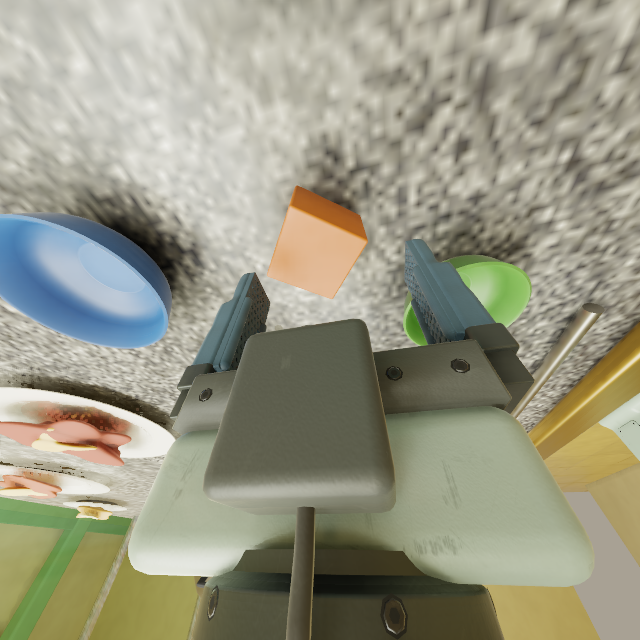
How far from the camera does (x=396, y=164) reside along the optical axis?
17.6cm

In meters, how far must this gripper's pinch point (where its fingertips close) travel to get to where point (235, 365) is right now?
0.083

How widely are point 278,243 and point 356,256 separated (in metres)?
0.058

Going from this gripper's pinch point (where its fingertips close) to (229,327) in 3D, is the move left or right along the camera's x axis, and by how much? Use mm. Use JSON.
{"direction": "left", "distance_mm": 52}

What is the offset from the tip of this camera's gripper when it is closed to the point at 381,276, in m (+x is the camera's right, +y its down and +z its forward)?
(0.058, -0.016, 0.090)

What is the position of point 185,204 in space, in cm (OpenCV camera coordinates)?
(-11.4, -9.8, 19.8)

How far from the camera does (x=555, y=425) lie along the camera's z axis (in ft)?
1.442

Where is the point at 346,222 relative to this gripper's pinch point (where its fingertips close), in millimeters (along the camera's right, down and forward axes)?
(13, -43, 18)

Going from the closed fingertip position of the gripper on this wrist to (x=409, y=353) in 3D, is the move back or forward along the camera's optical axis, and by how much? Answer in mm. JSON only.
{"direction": "back", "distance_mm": 84}

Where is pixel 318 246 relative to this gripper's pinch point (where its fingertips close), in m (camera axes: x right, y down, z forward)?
(-0.008, -0.024, 0.014)

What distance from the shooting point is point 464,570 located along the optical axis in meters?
0.040

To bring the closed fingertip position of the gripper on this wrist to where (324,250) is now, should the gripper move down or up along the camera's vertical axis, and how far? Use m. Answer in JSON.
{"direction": "up", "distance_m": 0.021}

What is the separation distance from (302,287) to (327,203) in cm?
6.9

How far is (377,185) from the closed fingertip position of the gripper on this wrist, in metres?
0.092

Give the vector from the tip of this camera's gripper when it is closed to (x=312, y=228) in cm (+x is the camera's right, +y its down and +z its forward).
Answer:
(-1.2, -3.3, 0.5)

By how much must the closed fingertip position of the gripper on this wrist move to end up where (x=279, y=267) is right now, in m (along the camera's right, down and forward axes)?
(-0.039, -0.011, 0.027)

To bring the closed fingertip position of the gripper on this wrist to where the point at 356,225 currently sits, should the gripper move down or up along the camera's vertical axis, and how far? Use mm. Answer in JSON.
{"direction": "up", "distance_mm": 42}

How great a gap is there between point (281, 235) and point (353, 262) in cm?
5.7

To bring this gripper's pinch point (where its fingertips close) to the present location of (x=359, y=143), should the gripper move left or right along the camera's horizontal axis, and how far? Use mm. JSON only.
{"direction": "right", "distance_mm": 21}

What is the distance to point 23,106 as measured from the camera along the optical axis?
6.13 inches
